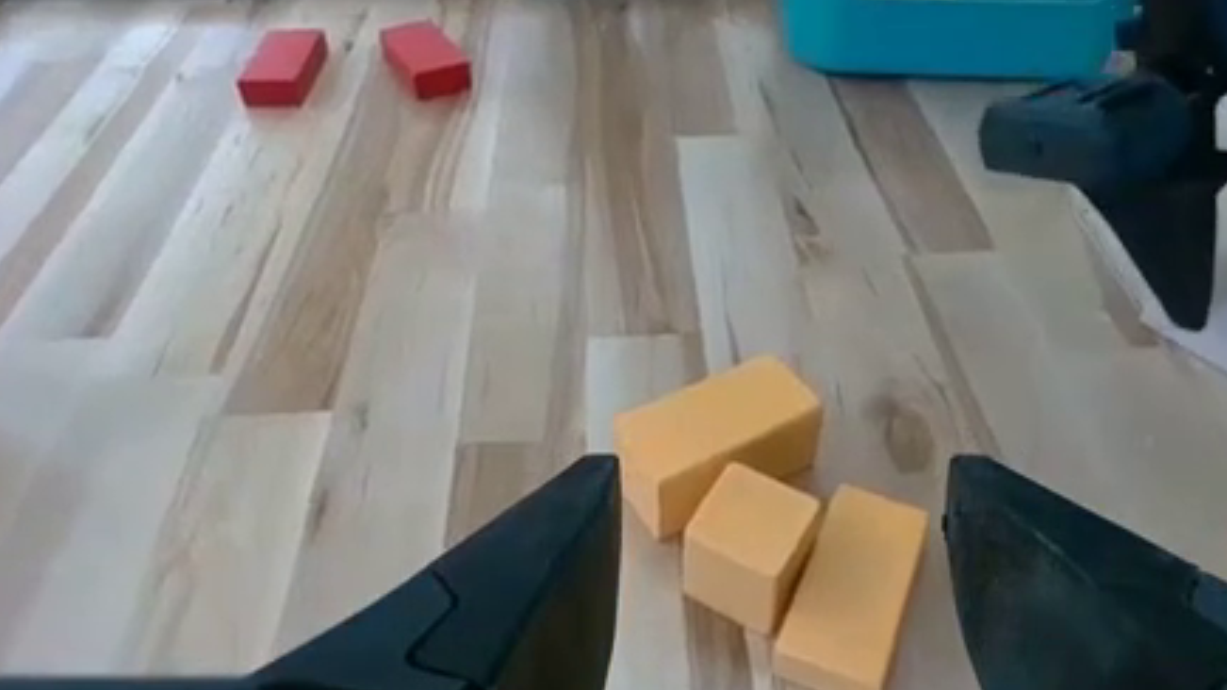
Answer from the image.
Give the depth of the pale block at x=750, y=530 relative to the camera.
0.248 metres
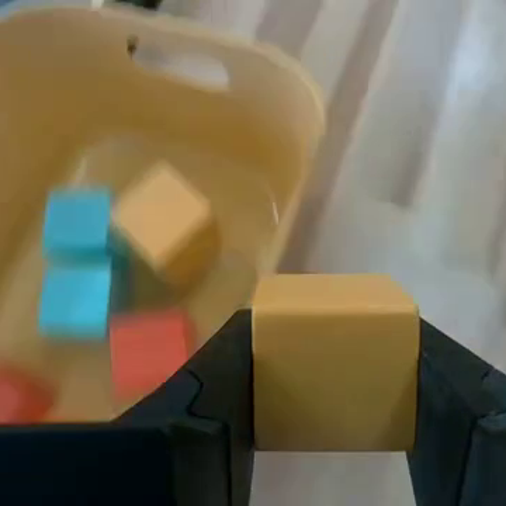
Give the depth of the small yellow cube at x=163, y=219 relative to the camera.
0.194 metres
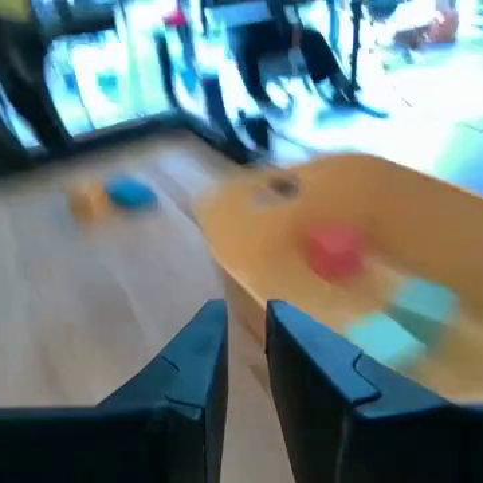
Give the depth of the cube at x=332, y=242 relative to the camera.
0.312 metres
